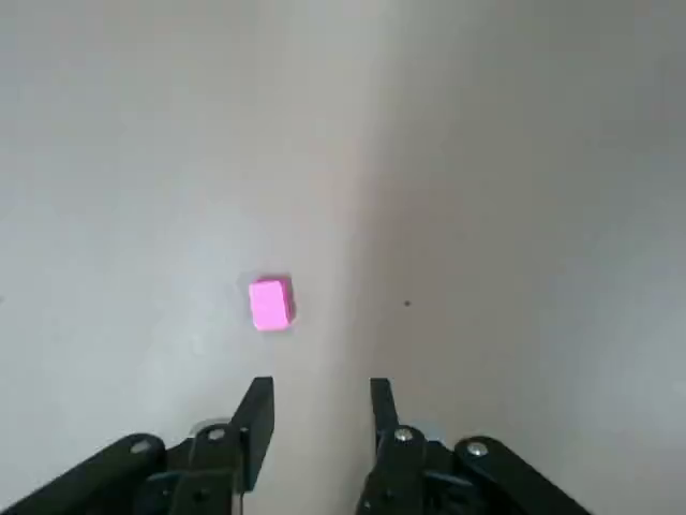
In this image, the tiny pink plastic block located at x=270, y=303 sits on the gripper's left.
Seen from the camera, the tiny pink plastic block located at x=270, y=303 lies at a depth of 28 cm.
